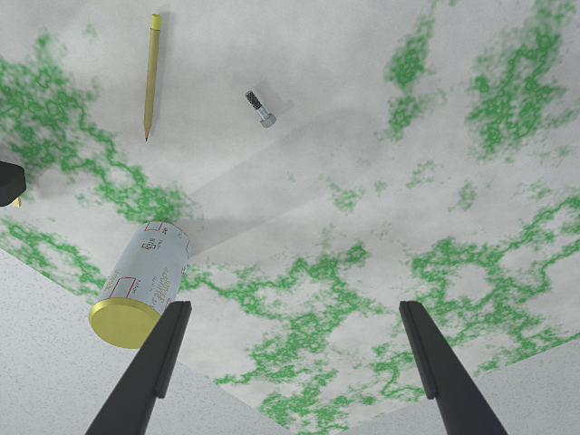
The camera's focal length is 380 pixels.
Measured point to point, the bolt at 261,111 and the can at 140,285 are 19 centimeters apart.
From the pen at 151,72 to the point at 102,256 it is 23 centimeters.
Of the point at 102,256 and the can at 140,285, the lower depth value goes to the can at 140,285.
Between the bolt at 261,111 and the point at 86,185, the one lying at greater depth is the point at 86,185.
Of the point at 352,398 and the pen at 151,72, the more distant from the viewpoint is the point at 352,398.
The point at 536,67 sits 33 centimeters from the camera.
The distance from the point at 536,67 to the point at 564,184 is 14 centimeters.
